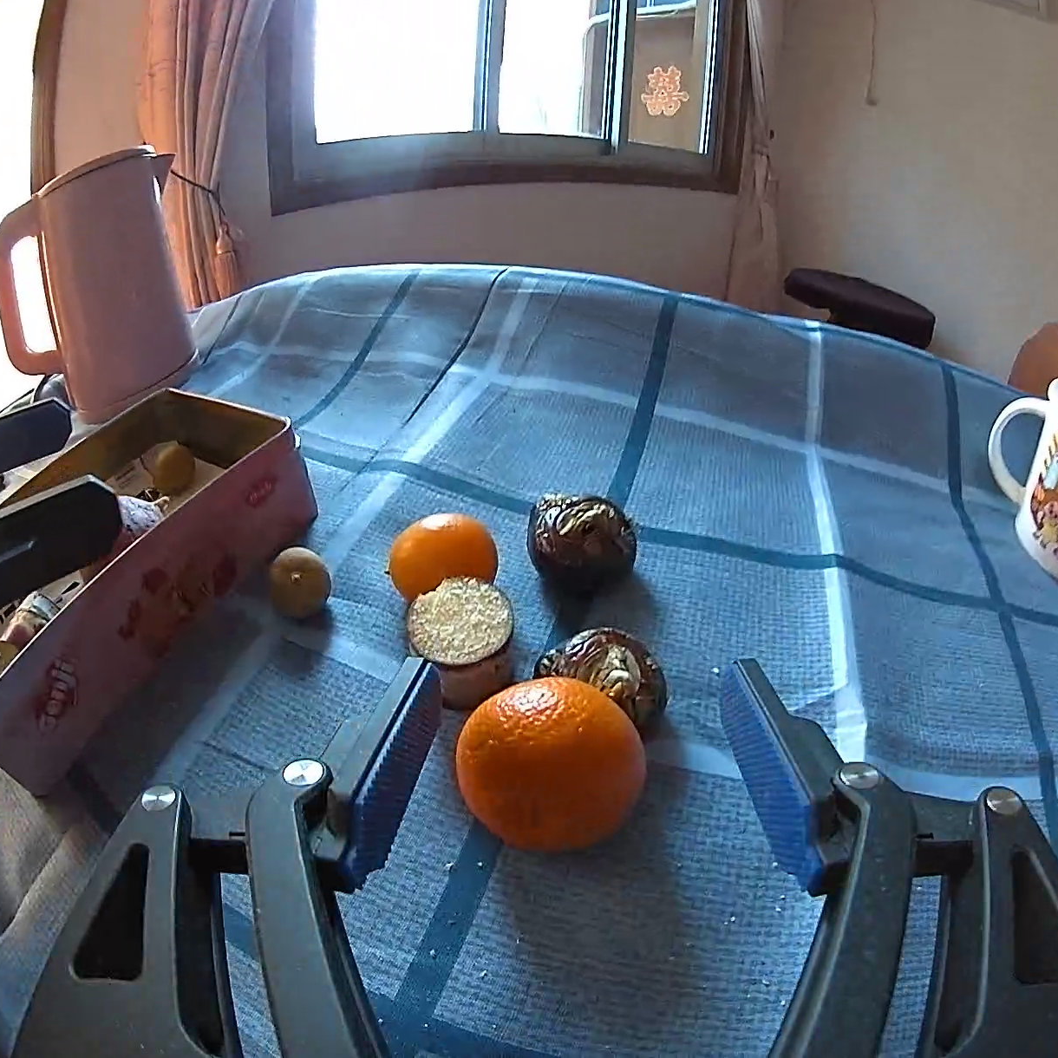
**In the real world, how wide is the dark wrinkled fruit at pixel column 583, row 543?
a: 1.2 cm
b: 7.8 cm
c: 2.3 cm
d: 4.2 cm**
d

**How far from the large orange at pixel column 550, row 758 is the dark wrinkled fruit at pixel column 583, row 543?
a: 19.0 cm
b: 9.8 cm
c: 36.9 cm**
b

**Find the depth of the large orange at pixel column 550, row 758.
a: 11.1 cm
b: 22.0 cm
c: 15.6 cm**
a

